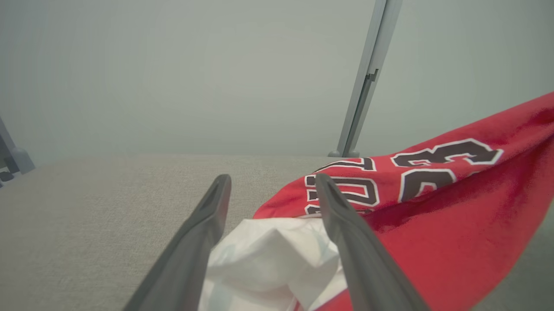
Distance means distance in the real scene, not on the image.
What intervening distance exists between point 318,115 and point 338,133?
0.323ft

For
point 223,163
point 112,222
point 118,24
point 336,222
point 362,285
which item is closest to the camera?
point 362,285

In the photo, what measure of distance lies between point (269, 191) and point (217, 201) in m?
0.201

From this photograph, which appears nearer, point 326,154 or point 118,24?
point 118,24

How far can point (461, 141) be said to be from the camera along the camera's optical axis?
19.8cm

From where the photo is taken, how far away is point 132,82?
53.1 cm

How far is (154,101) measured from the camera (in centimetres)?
56.1

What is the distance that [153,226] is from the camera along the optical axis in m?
0.217

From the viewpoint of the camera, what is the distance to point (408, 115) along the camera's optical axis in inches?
27.10

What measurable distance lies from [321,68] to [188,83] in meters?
0.359

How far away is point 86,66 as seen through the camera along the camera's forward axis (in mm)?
495

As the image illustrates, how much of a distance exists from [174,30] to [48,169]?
38.5cm

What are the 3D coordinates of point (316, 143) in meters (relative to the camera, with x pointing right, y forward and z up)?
(0.131, 0.697, 0.071)

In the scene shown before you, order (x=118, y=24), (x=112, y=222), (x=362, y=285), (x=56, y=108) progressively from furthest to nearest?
(x=56, y=108) → (x=118, y=24) → (x=112, y=222) → (x=362, y=285)

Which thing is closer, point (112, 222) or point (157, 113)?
point (112, 222)

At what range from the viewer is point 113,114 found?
562 millimetres

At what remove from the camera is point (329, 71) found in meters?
0.583

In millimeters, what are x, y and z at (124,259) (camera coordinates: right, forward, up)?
(-134, 182, -84)

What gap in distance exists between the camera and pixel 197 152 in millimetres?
654

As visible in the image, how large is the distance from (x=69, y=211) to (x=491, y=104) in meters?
1.097

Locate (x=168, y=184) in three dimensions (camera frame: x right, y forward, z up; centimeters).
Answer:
(-14.6, 28.3, -2.7)

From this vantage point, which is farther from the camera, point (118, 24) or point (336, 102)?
point (336, 102)

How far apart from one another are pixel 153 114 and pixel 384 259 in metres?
0.657
